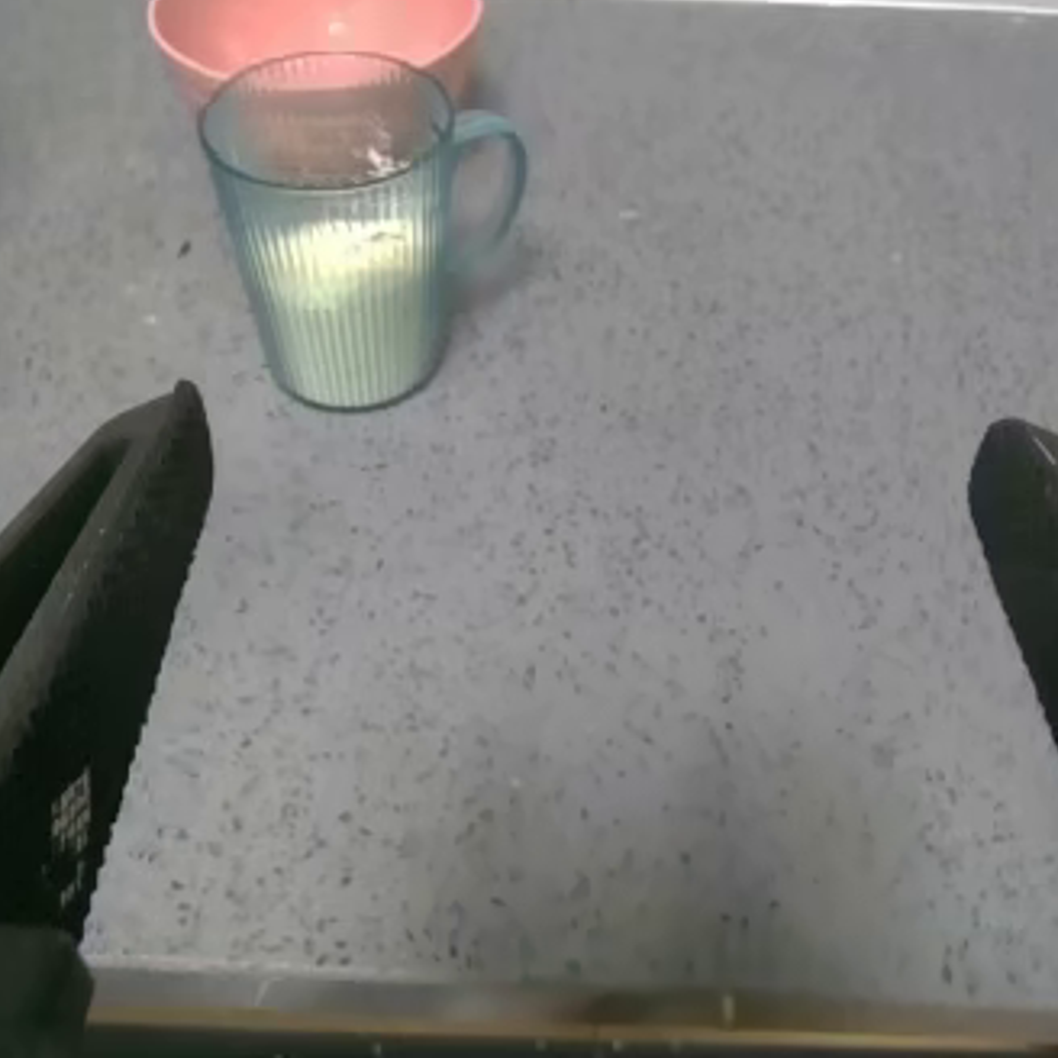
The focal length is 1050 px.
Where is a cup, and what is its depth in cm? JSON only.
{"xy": [340, 140], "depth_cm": 38.8}
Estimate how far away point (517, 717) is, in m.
0.332
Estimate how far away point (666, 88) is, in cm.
56.8
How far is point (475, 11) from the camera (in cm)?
46.4
